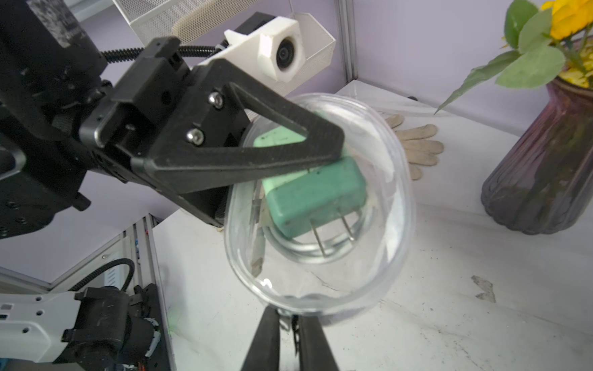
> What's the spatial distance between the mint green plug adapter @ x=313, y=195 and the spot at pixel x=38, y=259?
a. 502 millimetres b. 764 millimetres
b
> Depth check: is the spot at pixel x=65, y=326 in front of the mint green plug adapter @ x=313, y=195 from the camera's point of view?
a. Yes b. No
b
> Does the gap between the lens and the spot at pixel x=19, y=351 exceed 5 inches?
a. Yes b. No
a
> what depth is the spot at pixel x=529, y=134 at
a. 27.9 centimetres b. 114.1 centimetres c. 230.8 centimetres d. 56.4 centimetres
a
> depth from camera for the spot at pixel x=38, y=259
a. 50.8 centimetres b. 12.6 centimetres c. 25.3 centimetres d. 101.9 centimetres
a
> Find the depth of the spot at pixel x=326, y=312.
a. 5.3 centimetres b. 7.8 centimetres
b
